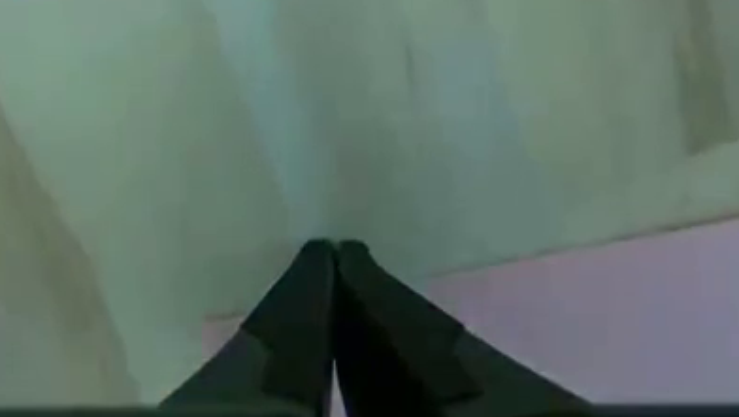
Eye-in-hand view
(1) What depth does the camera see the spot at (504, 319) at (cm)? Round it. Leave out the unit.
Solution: 11
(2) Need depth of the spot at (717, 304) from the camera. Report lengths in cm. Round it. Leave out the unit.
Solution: 11
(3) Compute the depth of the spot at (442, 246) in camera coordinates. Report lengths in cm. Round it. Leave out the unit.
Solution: 10
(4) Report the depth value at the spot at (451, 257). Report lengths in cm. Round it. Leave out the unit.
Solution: 10
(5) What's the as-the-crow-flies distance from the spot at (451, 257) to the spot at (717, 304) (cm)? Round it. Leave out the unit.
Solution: 4
